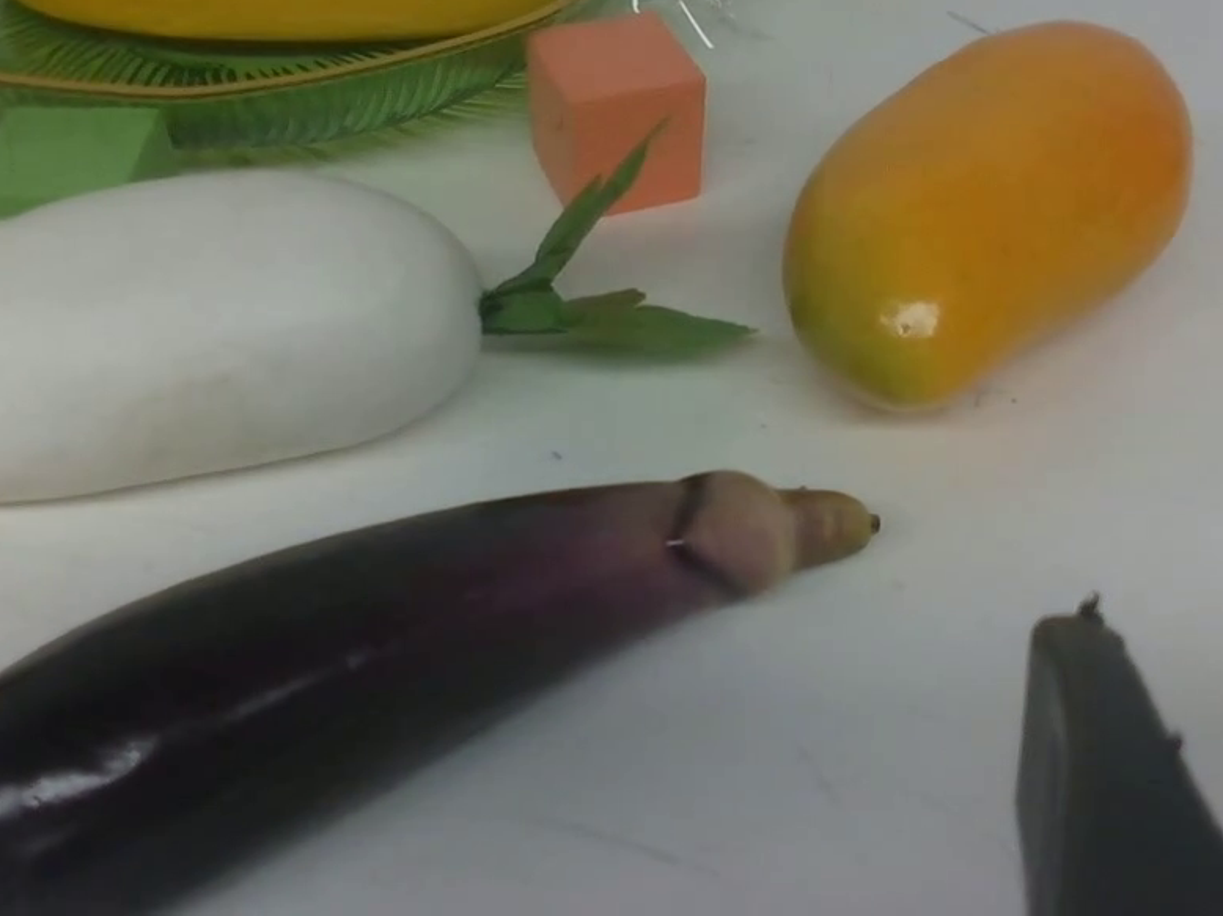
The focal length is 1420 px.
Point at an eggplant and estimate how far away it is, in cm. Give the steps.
Location: (346, 666)
Edges: (244, 562), (371, 797)
Apparent size = sqrt((371 - 244)**2 + (797 - 562)**2) = 267 px
Real size ~ 4.1 cm
Depth = focal length * real size / apparent size = 1420 * 4.1 / 267 = 21.8 cm
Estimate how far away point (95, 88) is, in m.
0.323
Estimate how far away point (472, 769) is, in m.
0.242
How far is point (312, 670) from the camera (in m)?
0.207
